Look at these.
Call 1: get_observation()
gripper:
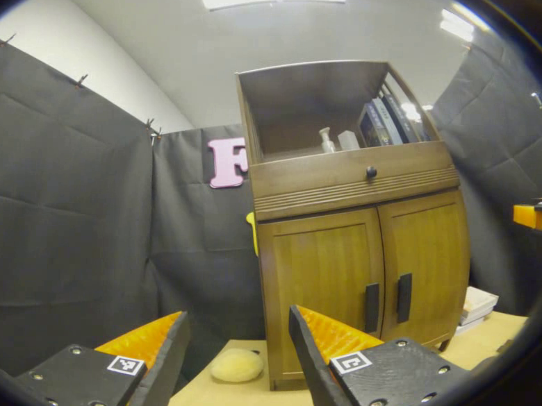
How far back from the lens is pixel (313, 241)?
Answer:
roughly 44.5 centimetres
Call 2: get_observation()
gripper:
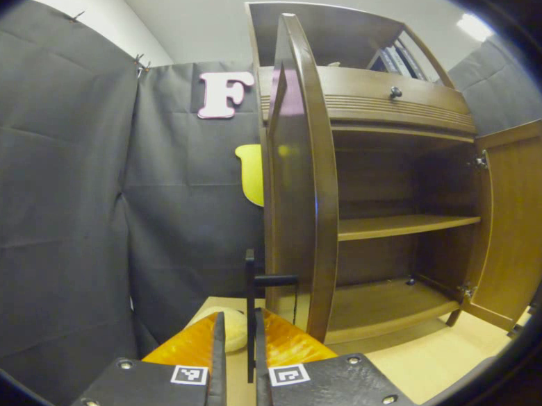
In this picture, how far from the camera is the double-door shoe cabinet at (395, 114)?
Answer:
roughly 39.1 centimetres
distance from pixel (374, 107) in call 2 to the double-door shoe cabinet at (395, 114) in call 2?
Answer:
roughly 5.2 centimetres
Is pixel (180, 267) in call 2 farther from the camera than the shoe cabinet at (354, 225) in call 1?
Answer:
yes
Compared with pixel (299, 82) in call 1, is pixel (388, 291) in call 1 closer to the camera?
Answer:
yes
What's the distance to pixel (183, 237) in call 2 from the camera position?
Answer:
roughly 89.5 centimetres
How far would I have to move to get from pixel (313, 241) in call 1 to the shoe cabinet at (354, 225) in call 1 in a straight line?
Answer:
roughly 9.4 centimetres
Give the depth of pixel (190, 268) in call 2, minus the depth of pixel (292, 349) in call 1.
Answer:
51.6 centimetres
